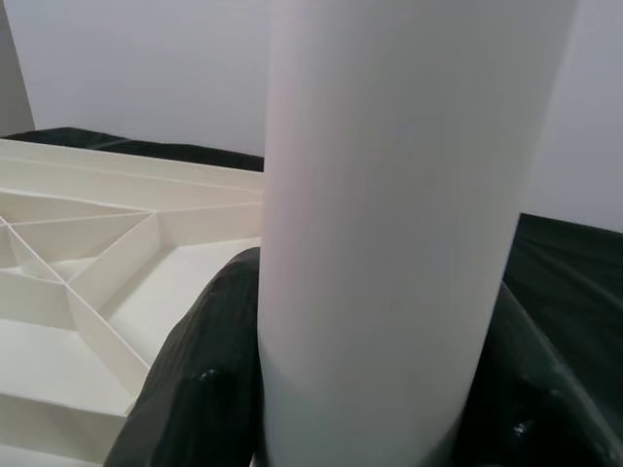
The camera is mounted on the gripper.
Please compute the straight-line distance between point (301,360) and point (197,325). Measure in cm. Approximately 2 centimetres
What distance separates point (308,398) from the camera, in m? Approximately 0.06 metres
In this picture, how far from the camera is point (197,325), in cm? Approximately 6 centimetres
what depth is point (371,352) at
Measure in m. Approximately 0.05 metres
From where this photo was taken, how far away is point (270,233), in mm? Approximately 58 millimetres
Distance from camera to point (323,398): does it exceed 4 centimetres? Yes
